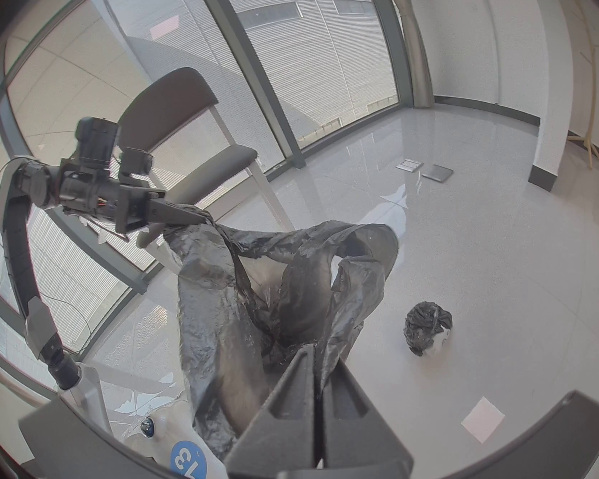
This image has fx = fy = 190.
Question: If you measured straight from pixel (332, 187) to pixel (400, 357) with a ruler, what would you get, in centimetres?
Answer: Best guess: 84.5 centimetres.

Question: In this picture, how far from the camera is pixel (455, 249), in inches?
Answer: Close to 19.0 inches.

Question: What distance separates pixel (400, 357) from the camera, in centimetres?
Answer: Around 37.0 centimetres.

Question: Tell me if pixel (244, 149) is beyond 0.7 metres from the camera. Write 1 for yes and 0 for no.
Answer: 0

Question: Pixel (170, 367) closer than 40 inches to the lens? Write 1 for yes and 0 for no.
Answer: 1

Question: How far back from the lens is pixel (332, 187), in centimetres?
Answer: Maybe 98.4 centimetres.

